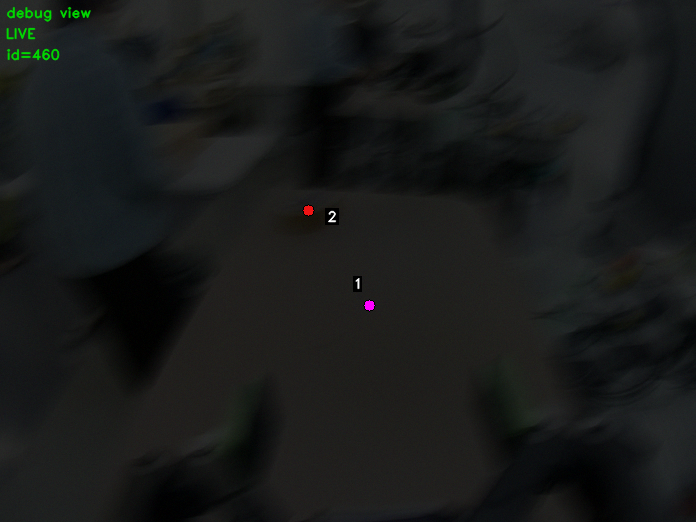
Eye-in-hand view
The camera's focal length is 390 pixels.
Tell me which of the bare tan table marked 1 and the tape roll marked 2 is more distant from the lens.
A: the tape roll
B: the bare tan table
A

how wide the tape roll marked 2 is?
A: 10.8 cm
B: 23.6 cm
A

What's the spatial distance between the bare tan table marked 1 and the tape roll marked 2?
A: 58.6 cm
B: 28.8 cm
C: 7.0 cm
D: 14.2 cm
B

